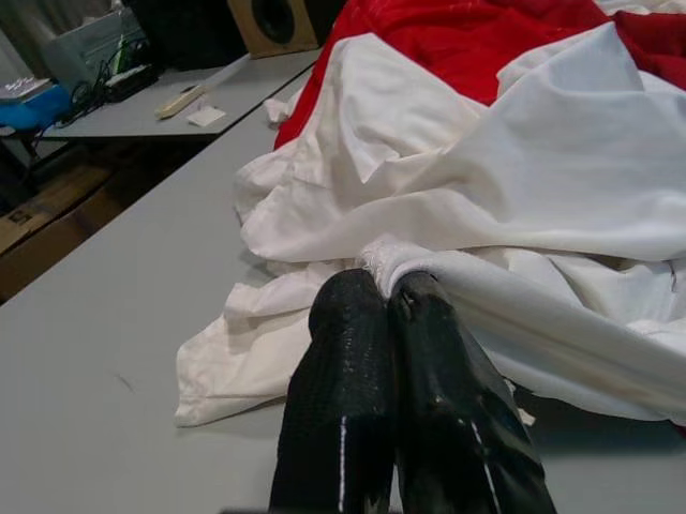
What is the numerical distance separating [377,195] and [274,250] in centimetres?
11.6

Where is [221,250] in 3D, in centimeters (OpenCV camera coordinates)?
(-13.5, -1.5, 45.6)

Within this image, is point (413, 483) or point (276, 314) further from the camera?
point (276, 314)

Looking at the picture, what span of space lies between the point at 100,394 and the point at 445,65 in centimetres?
38.4

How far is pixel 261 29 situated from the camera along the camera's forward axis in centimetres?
98.0

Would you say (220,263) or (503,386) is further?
(220,263)

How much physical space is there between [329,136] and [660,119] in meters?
0.229

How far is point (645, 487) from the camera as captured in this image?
0.616 ft

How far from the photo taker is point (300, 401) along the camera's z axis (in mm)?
62

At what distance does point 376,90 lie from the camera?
32.6cm

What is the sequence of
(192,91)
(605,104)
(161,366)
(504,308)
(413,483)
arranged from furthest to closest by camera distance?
1. (192,91)
2. (161,366)
3. (605,104)
4. (504,308)
5. (413,483)

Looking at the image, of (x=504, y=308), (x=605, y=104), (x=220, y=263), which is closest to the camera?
(x=504, y=308)

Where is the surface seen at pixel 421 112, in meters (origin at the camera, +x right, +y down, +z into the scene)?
(0.050, -0.106, 0.303)

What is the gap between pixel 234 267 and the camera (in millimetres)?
425

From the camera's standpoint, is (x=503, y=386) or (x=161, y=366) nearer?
(x=503, y=386)

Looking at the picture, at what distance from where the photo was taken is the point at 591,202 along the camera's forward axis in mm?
223

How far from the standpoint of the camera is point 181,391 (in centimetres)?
32.4

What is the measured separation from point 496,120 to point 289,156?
0.805 ft

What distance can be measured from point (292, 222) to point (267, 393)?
0.149 m

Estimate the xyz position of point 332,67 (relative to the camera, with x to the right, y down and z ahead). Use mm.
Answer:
(-16, -178, 392)

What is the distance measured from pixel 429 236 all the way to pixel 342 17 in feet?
1.018

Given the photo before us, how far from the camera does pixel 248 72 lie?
0.968m

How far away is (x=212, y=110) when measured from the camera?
82.8 cm
